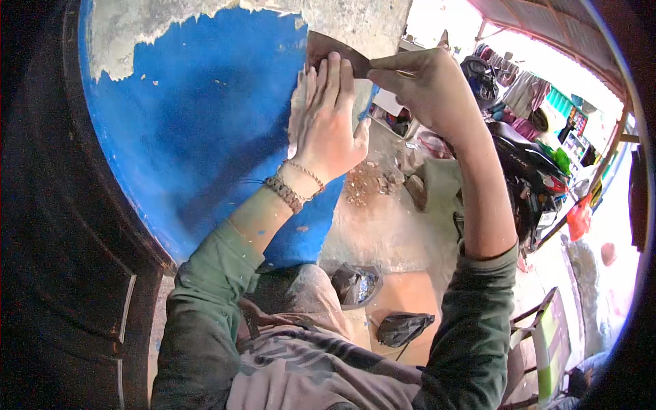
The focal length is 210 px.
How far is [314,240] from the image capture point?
0.65 meters

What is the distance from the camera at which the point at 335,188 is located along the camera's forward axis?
486mm

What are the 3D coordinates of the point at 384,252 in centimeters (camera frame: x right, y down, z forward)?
(30.6, 27.3, 100.4)

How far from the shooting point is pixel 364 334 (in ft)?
2.36

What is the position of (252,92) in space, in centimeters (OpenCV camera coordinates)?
(-12.2, -17.9, 31.3)

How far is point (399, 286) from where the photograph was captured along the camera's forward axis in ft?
2.96

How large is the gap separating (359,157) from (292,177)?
81mm

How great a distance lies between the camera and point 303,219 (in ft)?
1.81

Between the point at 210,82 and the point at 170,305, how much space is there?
0.37 meters

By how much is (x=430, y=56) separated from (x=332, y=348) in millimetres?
434

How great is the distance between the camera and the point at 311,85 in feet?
0.82

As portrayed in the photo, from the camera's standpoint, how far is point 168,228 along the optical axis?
0.54 meters

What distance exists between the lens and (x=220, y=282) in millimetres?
208

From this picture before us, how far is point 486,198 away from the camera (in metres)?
0.15

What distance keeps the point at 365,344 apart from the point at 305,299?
1.259ft

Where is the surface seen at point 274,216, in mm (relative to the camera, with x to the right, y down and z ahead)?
(-54, 21, 231)

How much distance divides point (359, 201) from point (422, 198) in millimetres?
456

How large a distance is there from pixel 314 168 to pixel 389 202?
3.574 ft
